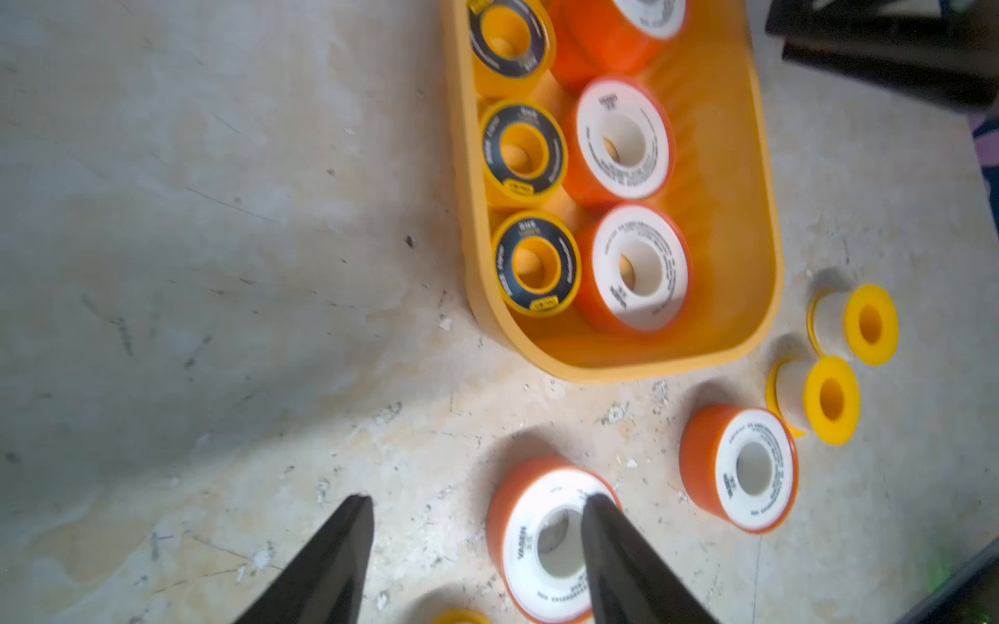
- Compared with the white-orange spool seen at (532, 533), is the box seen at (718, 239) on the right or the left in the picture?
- right
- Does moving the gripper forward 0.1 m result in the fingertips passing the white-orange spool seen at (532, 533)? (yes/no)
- yes
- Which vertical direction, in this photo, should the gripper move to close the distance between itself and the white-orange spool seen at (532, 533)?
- down
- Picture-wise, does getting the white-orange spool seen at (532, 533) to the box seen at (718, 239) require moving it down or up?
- up
